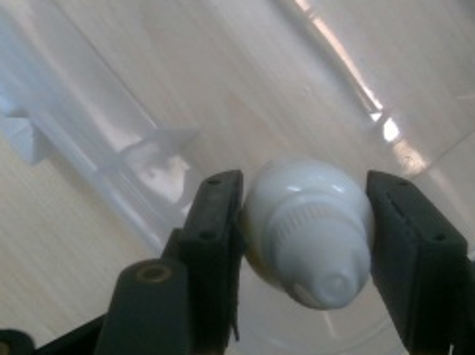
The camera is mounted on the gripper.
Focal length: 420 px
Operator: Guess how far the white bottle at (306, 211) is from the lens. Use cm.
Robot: 8.1cm
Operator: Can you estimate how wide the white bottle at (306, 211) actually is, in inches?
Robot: 1.0in
